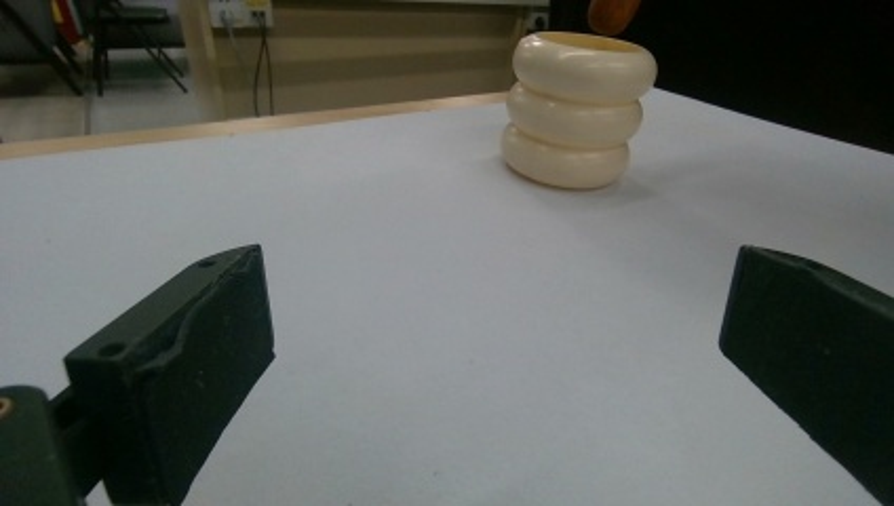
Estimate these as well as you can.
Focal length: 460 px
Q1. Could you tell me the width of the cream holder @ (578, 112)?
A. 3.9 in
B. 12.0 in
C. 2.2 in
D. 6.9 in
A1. A. 3.9 in

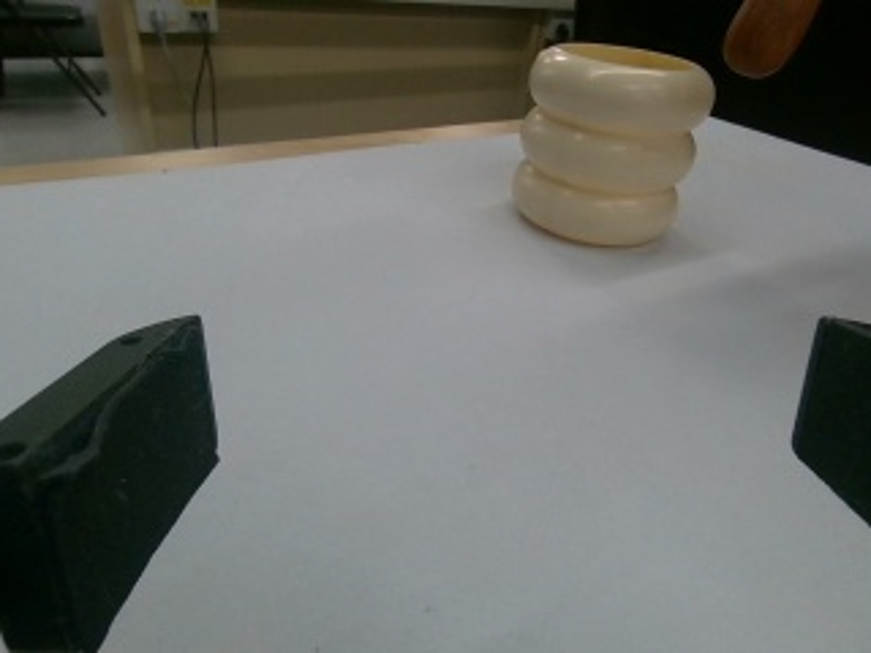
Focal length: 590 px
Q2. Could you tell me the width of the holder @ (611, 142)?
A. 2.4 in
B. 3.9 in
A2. B. 3.9 in

